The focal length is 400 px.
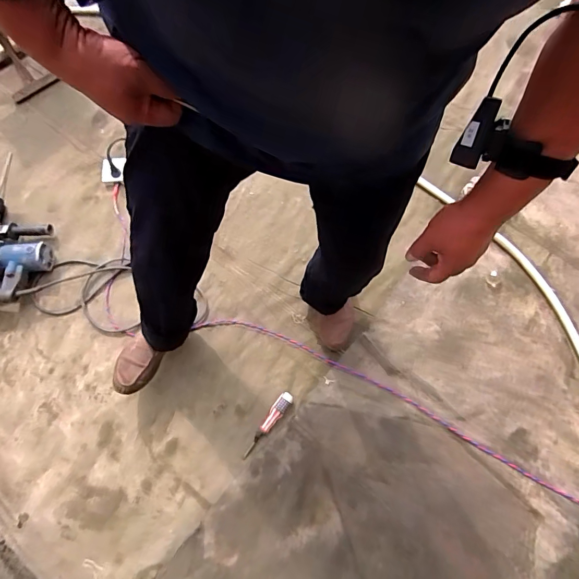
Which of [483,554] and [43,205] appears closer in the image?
[483,554]

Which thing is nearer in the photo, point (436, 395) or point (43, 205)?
point (436, 395)

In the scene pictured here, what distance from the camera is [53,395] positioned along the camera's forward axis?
1050 millimetres

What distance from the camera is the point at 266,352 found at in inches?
43.37

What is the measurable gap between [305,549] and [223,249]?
2.644ft

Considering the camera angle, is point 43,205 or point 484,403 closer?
point 484,403

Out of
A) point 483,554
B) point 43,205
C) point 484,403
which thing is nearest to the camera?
point 483,554

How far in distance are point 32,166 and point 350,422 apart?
1.265m

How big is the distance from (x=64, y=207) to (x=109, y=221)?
0.157 metres

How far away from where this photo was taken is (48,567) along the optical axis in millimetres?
877

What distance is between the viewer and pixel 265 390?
105.6 cm

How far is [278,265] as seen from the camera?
120.5cm

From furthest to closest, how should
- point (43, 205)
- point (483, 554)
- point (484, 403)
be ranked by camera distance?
point (43, 205), point (484, 403), point (483, 554)

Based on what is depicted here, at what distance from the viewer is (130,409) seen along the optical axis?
1040 millimetres

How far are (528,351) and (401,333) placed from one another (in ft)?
1.134

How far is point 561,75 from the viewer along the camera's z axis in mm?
355

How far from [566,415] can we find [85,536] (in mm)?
1208

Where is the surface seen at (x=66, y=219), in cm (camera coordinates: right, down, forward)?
(-69.6, -21.9, 125.1)

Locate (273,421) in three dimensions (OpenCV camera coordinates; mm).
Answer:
(-40, 331, 1007)

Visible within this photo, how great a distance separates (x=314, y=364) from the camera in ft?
3.561

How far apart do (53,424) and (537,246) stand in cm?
145.8

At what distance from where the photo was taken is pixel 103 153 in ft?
4.345

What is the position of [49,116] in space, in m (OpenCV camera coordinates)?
(-0.811, -0.585, 1.356)
